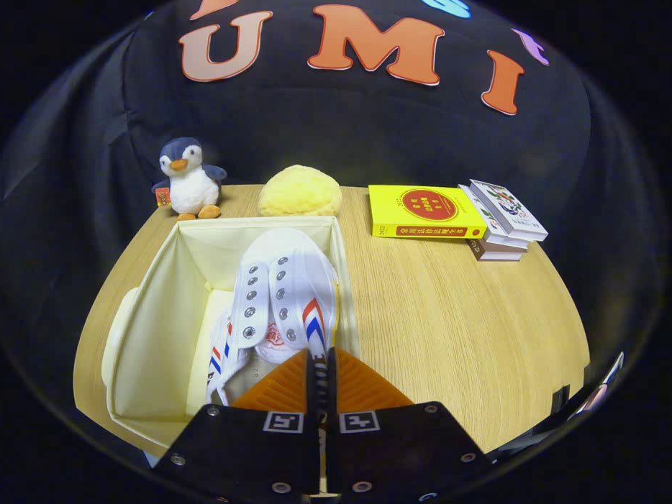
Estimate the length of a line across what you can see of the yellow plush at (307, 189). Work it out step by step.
Actual size ≈ 14.9 cm
Edges: (261, 191), (340, 189)
Size in pixels = √((340 - 261)² + (191 - 189)²) = 79 px
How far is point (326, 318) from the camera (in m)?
0.156
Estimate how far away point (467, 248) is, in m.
0.471
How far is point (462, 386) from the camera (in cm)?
23.9
